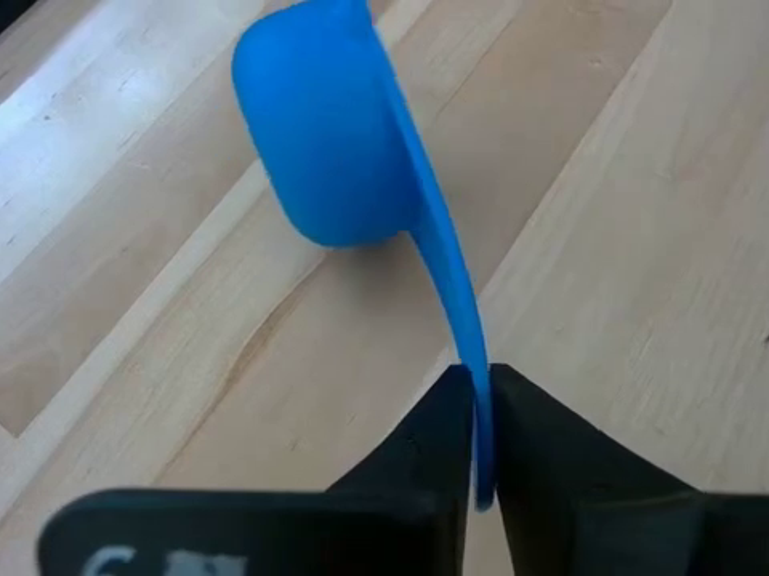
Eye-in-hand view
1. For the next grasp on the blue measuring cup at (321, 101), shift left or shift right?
left
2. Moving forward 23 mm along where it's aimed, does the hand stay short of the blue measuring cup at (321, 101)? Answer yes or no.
yes
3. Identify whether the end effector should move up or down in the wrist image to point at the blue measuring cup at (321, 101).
up
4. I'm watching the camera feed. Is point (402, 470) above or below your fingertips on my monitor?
below
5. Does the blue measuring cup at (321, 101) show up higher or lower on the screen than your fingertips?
higher
